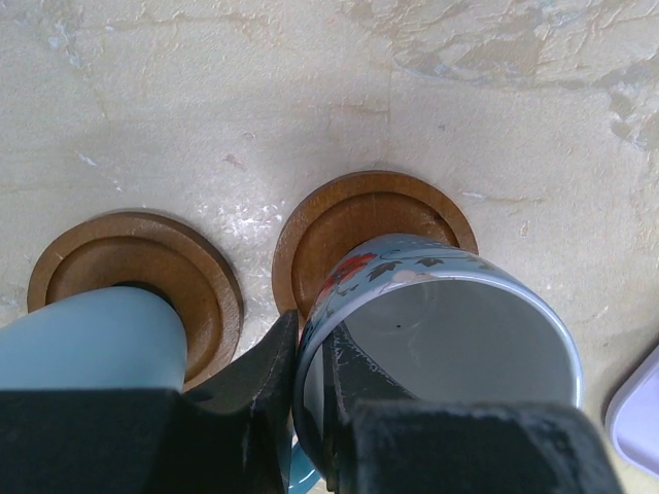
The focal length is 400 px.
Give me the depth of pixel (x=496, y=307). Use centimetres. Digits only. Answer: 15.0
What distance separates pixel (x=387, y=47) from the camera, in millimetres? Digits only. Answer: 189
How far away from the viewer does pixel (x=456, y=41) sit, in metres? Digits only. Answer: 0.190
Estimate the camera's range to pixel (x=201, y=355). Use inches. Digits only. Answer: 8.7
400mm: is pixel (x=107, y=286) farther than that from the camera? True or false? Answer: false
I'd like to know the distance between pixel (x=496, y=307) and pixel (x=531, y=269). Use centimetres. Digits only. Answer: 9.1
